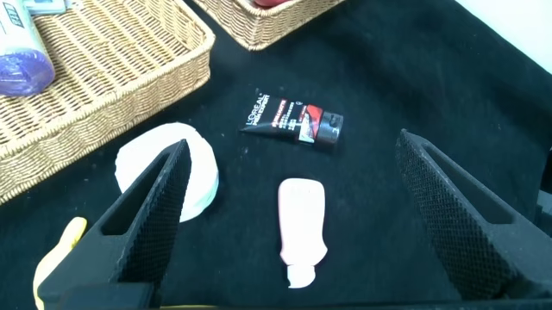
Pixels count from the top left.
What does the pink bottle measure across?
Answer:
4.7 centimetres
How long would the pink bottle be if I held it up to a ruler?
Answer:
11.4 centimetres
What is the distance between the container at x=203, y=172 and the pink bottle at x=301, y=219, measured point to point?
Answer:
11.7 centimetres
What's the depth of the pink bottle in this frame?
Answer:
30.3 centimetres
